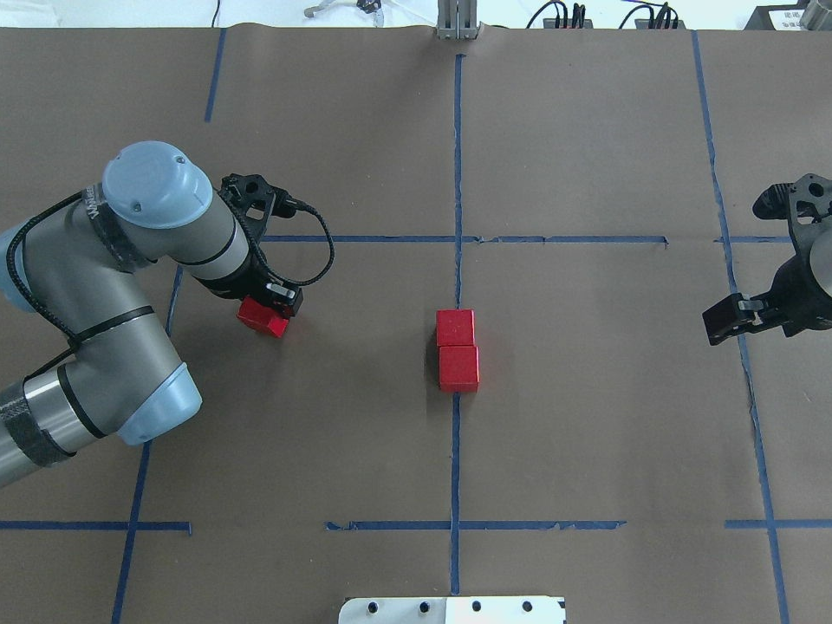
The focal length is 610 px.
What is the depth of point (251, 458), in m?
0.786
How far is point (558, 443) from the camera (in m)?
0.795
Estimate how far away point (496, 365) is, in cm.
83.0
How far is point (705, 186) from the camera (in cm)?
93.5
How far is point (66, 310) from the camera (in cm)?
52.3
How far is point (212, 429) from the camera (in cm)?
79.5
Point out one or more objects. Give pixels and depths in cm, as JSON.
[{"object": "red block from side", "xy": [458, 365], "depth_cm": 77.9}, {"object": "red block", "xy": [454, 326], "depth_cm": 79.4}, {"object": "aluminium frame post", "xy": [457, 19], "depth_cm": 99.2}, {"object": "metal cup", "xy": [818, 15], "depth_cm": 107.8}]
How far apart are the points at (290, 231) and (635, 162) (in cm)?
53.8
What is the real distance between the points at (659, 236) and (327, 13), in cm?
79.3
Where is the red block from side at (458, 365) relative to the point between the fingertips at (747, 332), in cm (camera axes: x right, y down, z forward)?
-33.1, 4.5, 8.8
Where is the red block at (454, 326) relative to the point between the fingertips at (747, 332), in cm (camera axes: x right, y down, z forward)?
-33.7, -0.4, 10.3
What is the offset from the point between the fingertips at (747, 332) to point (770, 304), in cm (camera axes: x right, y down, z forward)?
-2.6, -3.0, -10.8
